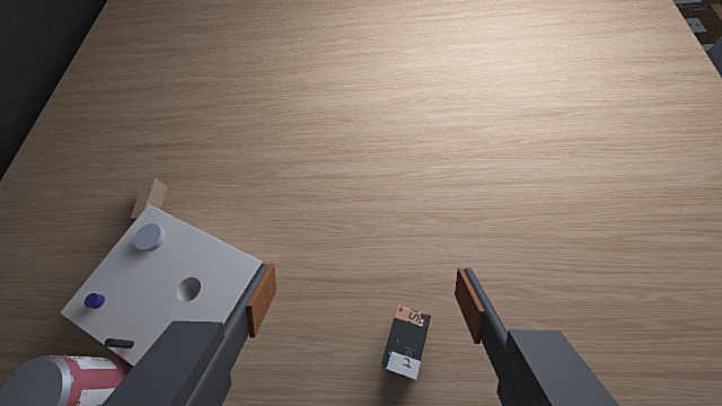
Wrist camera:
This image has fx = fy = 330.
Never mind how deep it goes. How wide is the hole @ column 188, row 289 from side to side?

3.0 centimetres.

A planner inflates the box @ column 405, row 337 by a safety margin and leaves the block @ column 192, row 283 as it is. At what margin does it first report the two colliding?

17.4 centimetres.

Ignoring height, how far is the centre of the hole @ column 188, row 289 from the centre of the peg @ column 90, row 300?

11.7 centimetres.

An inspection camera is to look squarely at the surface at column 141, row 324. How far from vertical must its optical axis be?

0°.

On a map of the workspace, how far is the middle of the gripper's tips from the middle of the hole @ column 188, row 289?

24.8 centimetres.

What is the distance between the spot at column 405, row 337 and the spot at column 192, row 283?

27.9 centimetres.

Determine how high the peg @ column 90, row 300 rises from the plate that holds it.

1.1 centimetres.

